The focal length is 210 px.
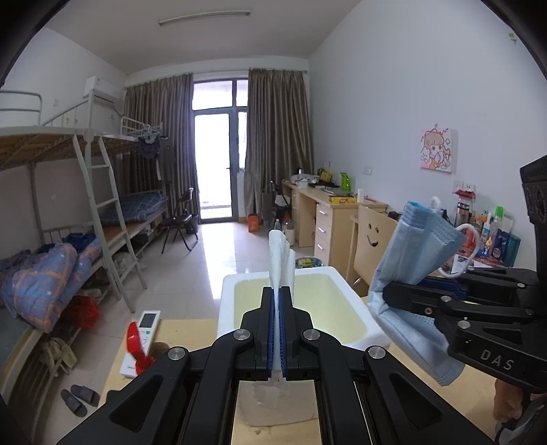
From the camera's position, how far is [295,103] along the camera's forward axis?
3.012 m

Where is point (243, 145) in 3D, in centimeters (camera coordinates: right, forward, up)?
(-53.0, 329.7, 156.9)

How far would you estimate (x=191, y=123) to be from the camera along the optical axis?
9.604 feet

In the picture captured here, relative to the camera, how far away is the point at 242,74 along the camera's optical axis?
9.050 ft

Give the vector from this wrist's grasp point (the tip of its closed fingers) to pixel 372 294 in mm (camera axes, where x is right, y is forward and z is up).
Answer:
(72, 9, -6)

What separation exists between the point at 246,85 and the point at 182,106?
3.782 ft

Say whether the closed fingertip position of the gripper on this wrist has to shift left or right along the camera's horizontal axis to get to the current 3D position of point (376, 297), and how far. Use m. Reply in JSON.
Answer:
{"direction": "right", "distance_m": 0.074}

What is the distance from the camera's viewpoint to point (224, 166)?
338.9cm

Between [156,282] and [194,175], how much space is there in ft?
6.789

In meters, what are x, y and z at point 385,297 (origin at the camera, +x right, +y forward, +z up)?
(0.077, 0.128, -0.041)

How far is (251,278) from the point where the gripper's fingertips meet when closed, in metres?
0.173

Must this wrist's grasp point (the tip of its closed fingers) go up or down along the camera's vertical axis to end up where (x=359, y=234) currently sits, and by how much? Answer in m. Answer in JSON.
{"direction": "up", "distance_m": 0.055}

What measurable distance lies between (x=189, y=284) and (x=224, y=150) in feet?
7.929

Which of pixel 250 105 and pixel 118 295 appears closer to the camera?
pixel 118 295

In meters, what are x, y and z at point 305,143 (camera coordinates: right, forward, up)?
(0.504, 3.247, 1.577)

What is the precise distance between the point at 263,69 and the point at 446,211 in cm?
344.8

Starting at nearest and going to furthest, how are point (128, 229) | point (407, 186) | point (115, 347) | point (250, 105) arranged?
point (115, 347), point (407, 186), point (128, 229), point (250, 105)

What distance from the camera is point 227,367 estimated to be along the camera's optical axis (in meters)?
0.061

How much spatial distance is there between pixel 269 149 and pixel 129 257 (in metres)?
2.599

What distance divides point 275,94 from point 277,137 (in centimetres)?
78.6

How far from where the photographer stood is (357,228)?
1218 mm

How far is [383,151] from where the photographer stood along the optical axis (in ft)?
5.208

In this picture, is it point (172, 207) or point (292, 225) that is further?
point (172, 207)

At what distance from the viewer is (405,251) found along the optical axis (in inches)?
4.37

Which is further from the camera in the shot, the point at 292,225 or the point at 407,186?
the point at 292,225

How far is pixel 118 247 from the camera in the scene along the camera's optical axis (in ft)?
5.006

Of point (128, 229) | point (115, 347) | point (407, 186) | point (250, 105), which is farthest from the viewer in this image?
point (250, 105)
